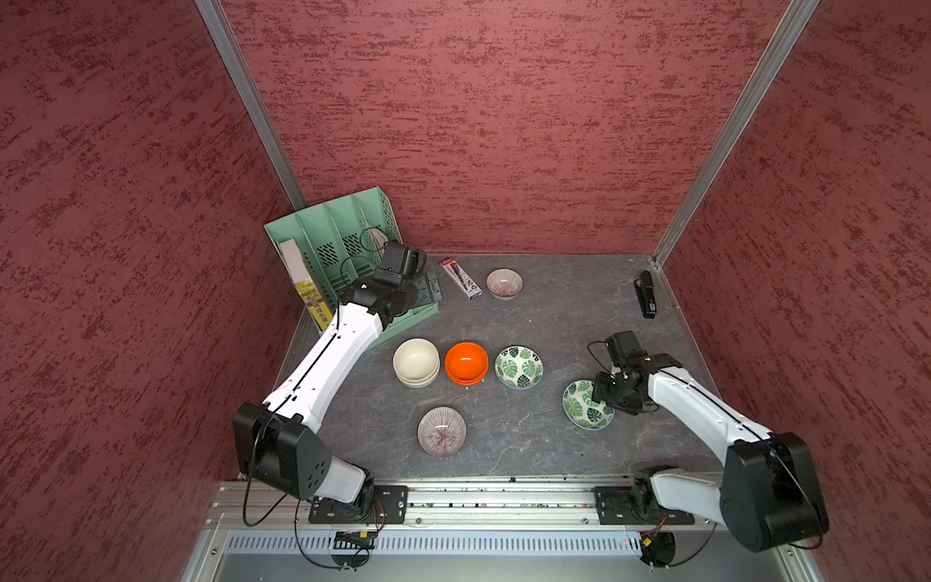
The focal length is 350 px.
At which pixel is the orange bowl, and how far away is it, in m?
(466, 364), 0.928 m
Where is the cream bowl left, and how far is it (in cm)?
(417, 361), 92.7 cm
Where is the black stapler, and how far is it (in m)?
(644, 287), 1.133 m
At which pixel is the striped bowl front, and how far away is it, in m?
(441, 431), 0.843 m
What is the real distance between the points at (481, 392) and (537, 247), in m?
0.57
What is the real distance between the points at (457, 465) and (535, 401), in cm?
24.9
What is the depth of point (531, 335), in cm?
103.3
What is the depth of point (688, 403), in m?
0.53
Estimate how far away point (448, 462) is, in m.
0.81
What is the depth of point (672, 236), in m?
1.19
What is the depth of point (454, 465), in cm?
80.7
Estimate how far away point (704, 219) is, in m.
1.05
